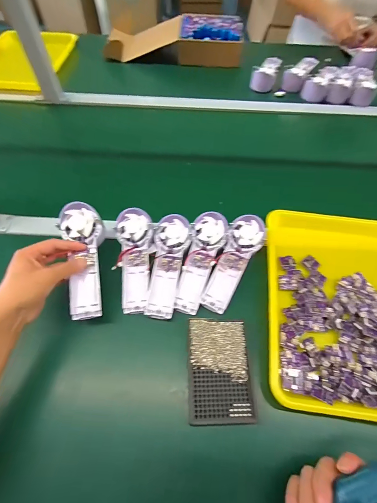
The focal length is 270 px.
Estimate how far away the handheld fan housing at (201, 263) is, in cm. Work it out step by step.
Edge pixels: (214, 212), (189, 315)
Real span ≈ 18.3 cm
Span in the image = sqrt((214 - 189)^2 + (315 - 212)^2) = 106 px
Distance = focal length * real span / span in the image = 270 * 18.3 / 106 = 46.6 cm
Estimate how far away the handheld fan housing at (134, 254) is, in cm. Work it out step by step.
Edge pixels: (134, 208), (134, 313)
Real span ≈ 18.0 cm
Span in the image = 313 - 208 = 105 px
Distance = focal length * real span / span in the image = 270 * 18.0 / 105 = 46.3 cm
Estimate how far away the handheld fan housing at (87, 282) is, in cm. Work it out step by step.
Edge pixels: (77, 201), (93, 318)
Real span ≈ 18.5 cm
Span in the image = sqrt((93 - 77)^2 + (318 - 201)^2) = 118 px
Distance = focal length * real span / span in the image = 270 * 18.5 / 118 = 42.3 cm
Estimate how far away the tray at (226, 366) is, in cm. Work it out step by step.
Edge pixels: (221, 321), (222, 425)
Real span ≈ 14.9 cm
Span in the image = sqrt((222 - 221)^2 + (425 - 321)^2) = 104 px
Distance = focal length * real span / span in the image = 270 * 14.9 / 104 = 38.7 cm
